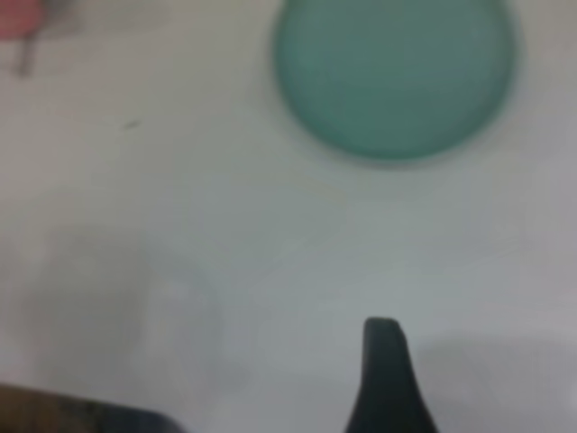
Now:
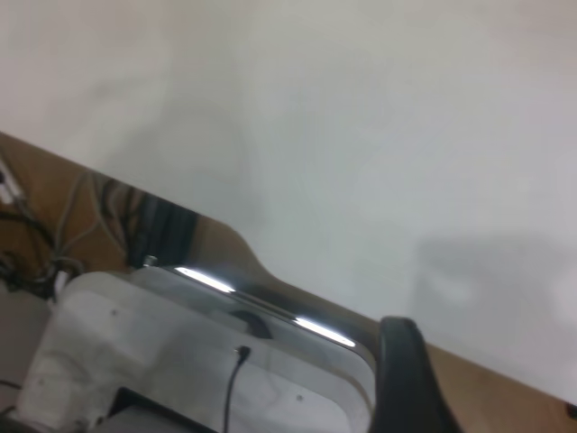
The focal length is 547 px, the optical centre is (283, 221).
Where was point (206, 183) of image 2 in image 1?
[119, 369]
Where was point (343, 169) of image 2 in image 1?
[249, 324]
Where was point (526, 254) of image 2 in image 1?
[440, 370]
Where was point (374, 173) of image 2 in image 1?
[280, 321]
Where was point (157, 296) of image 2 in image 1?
out of view
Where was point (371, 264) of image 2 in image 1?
[298, 415]
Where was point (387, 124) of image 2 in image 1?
[281, 273]
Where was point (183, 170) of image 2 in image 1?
[94, 362]
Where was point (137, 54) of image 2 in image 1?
[34, 258]
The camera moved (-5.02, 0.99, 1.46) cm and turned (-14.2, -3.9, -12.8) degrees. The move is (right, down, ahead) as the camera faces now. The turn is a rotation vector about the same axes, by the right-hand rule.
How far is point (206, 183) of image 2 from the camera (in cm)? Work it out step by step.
In image 1: (119, 369)
Lens distortion: small
Corrected for the turn = (119, 369) rotated by (14.2, 3.9, 12.8) degrees = (150, 196)
Parallax in x = 150 - 206 = -56 px
Pixels from centre = 150 - 283 = -133 px
Depth = (focal length · move right - pixels from centre · move ahead) / parallax = (547 · (-5.02) - (-133) · 1.46) / (-56) = (-2745.94 - (-194.18)) / (-56) = -2551.76 / (-56) = 45.6 cm
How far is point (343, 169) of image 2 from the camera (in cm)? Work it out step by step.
In image 1: (249, 324)
Lens distortion: small
Corrected for the turn = (249, 324) rotated by (14.2, 3.9, 12.8) degrees = (280, 182)
Parallax in x = 280 - 343 = -63 px
Pixels from centre = 280 - 283 = -3 px
Depth = (focal length · move right - pixels from centre · move ahead) / parallax = (547 · (-5.02) - (-3) · 1.46) / (-63) = (-2745.94 - (-4.38)) / (-63) = -2741.56 / (-63) = 43.5 cm
